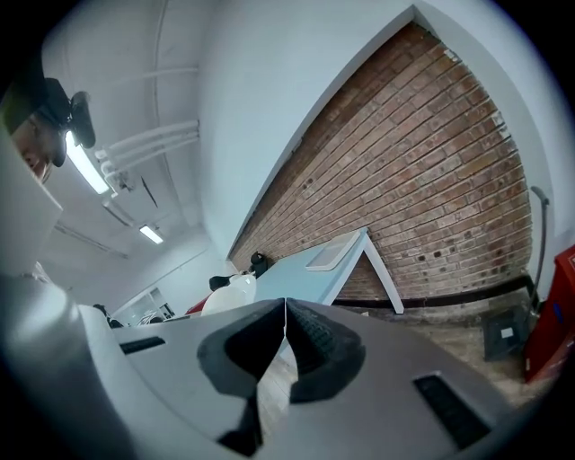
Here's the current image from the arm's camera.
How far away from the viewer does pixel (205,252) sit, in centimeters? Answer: 380 cm.
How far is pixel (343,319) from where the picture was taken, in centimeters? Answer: 7 cm.
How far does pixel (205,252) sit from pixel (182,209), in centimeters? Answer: 148 cm.
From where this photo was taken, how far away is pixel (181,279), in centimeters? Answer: 321 cm.
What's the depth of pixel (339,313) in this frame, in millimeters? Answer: 81 mm.
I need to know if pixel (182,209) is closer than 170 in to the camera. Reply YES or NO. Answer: YES.
